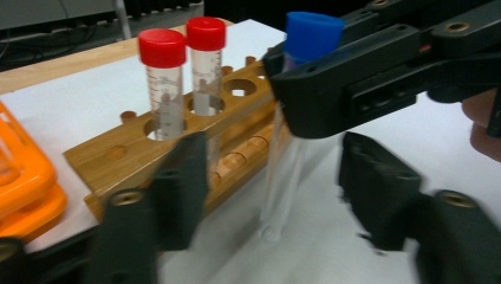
Prompt: Which side of the blue cap at (313, 30), left or right in the camera view, faces away from the red cap at (162, 42)?
Response: right

Prompt: If the red cap at (162, 42) and the blue cap at (313, 30) exchange spots in this image, where does the blue cap at (313, 30) sit relative to the red cap at (162, 42), left or right?
Response: left

Prompt: Suppose someone insists the red cap at (162, 42) is not closer to the camera than the blue cap at (313, 30). Are they right or wrong?
Response: right

